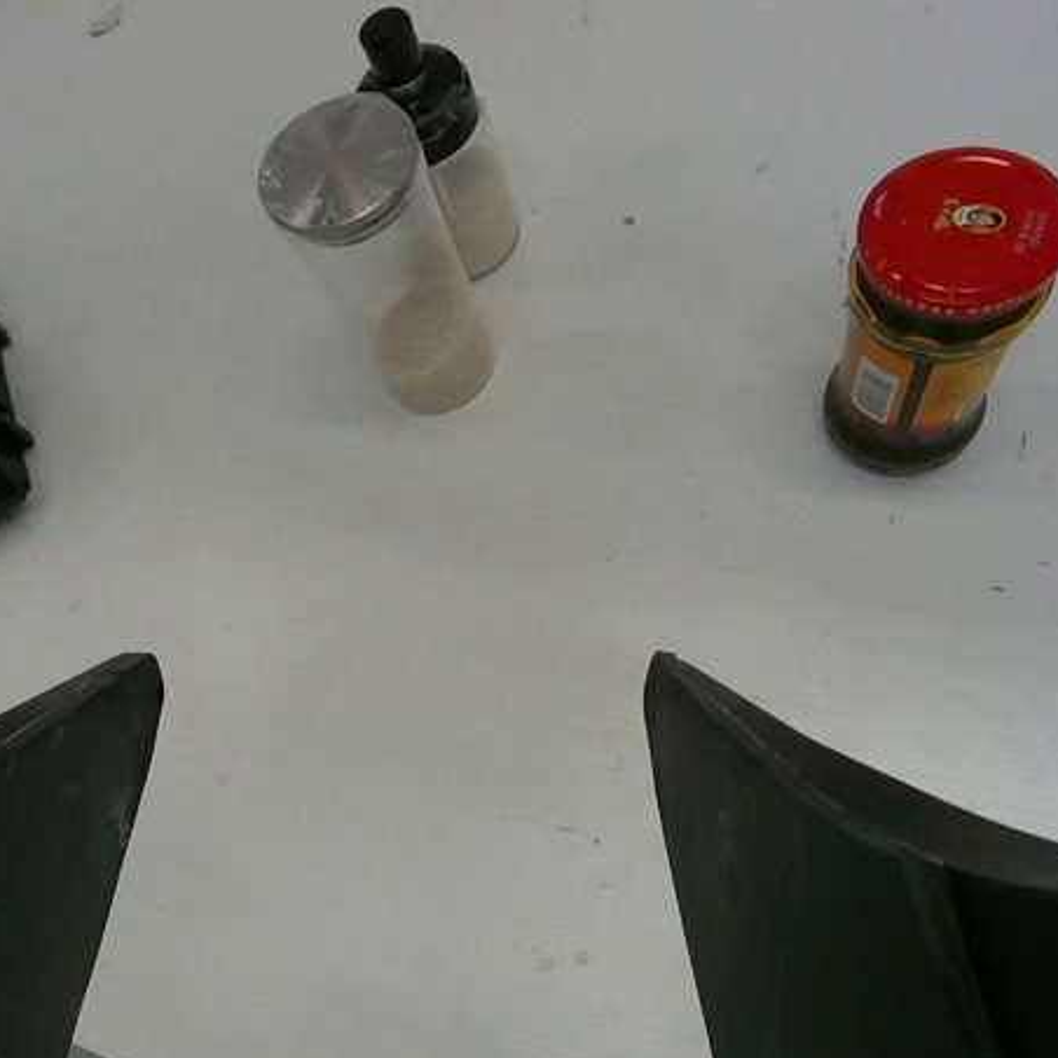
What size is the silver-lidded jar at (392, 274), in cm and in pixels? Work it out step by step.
True size ≈ 16.0 cm
Endpoints: (310, 110), (457, 405)
Size in the image = √((457 - 310)² + (405 - 110)²) = 330 px
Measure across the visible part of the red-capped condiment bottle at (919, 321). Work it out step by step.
True size ≈ 13.6 cm
Endpoints: (852, 457), (1005, 151)
Size in the image = √((1005 - 852)² + (457 - 151)²) = 342 px
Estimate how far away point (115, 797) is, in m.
0.133
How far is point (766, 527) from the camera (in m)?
0.424
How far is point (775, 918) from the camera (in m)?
0.095
